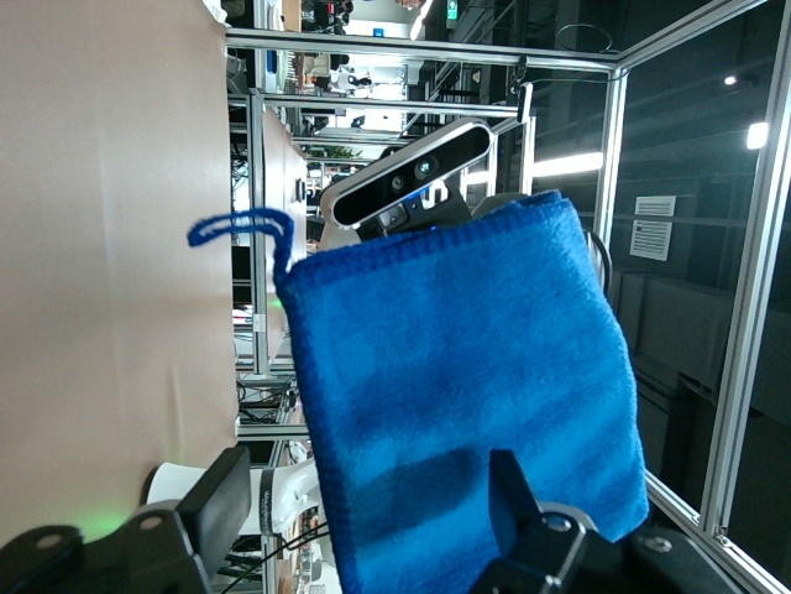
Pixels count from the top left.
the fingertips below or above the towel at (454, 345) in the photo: Below.
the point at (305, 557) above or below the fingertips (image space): Below.
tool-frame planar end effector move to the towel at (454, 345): 1 in to the right and 2 in up.
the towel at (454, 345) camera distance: 6 in.
